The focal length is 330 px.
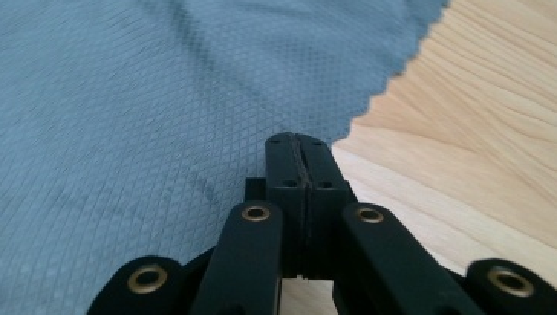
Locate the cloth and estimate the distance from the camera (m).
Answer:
(95, 83), 0.114 m

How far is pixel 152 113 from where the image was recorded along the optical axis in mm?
115

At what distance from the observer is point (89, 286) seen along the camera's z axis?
0.301 feet

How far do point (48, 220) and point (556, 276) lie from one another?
166 millimetres

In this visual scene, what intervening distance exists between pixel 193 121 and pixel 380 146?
6.8 centimetres

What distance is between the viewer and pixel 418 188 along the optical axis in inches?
4.76

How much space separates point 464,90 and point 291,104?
0.254 ft

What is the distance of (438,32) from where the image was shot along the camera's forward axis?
153 mm

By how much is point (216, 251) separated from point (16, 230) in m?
0.074

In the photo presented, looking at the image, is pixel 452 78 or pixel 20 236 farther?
pixel 452 78

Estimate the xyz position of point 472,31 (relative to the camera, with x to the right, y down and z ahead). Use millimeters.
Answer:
(90, -59, 157)

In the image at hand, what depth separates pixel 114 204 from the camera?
0.287 feet

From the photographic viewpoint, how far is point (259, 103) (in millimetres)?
115

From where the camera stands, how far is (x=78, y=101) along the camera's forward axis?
0.111 meters

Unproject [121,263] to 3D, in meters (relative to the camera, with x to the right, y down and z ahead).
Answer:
(-0.039, 0.027, 0.082)

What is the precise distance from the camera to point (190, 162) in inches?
3.72

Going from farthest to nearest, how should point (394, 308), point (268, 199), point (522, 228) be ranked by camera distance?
1. point (522, 228)
2. point (268, 199)
3. point (394, 308)

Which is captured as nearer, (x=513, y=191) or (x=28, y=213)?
(x=28, y=213)
